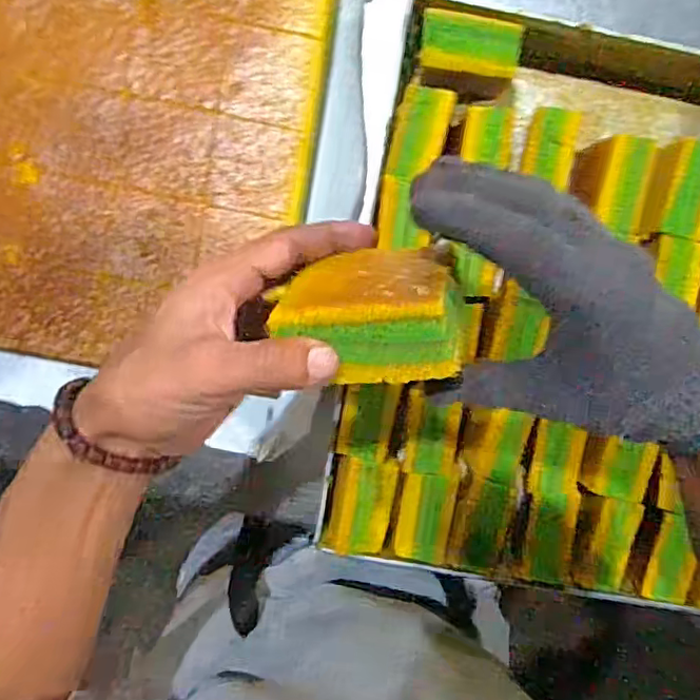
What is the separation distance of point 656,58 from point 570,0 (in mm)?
90

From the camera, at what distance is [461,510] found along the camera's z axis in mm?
486

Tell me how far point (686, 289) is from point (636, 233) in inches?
2.36

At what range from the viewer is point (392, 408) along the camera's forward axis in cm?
47.8

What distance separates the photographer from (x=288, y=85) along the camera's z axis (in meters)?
0.50

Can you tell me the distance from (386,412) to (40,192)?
327 mm

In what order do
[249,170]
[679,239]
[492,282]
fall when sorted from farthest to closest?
1. [249,170]
2. [679,239]
3. [492,282]

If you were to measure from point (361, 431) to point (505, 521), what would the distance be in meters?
0.14

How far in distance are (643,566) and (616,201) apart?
0.990 ft

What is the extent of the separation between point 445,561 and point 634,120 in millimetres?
416

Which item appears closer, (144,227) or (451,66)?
(451,66)

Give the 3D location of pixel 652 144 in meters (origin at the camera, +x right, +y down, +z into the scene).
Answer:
(0.236, -0.157, 0.447)

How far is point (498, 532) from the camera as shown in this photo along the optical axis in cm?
48.2

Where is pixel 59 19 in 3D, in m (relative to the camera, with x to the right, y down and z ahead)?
(-0.220, -0.256, 0.515)

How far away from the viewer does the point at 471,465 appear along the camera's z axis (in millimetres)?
480

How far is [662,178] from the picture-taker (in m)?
0.45

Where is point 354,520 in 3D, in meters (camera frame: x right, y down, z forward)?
(0.008, 0.139, 0.484)

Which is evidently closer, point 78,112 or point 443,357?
point 443,357

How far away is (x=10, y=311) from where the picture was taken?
1.737 feet

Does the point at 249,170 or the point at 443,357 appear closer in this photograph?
the point at 443,357

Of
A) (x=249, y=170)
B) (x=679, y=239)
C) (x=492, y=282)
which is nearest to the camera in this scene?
(x=492, y=282)

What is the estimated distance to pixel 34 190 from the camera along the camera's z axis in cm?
52.2

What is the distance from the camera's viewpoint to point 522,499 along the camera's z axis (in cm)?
47.9
